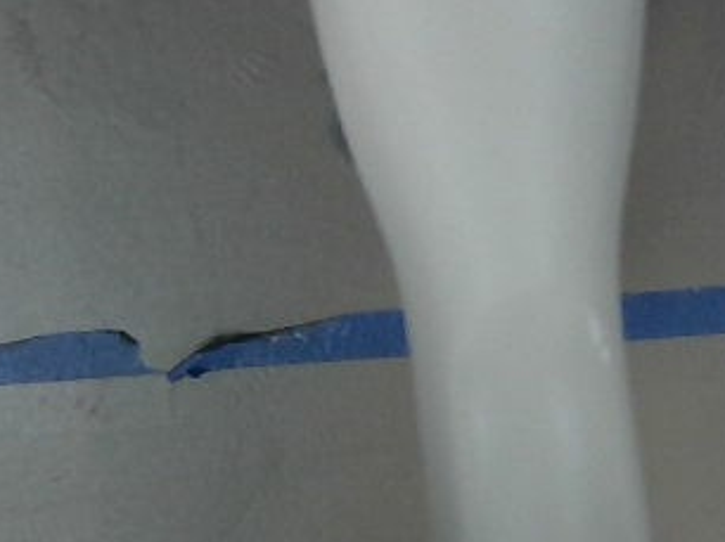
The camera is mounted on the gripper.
[request] what depth is point (562, 13) at
[reply] ~11.5 cm
[request] Which would the camera see as farther away: point (13, 263) or point (584, 427)?
[reply] point (13, 263)
[request] Which one is more in the foreground, point (629, 15) or point (5, 252)?
[reply] point (629, 15)
[request] I want to know how far point (657, 370) is from the camera.
[reply] ~20.9 cm
[request] distance from camera to point (413, 476)?
[reply] ~22.1 cm
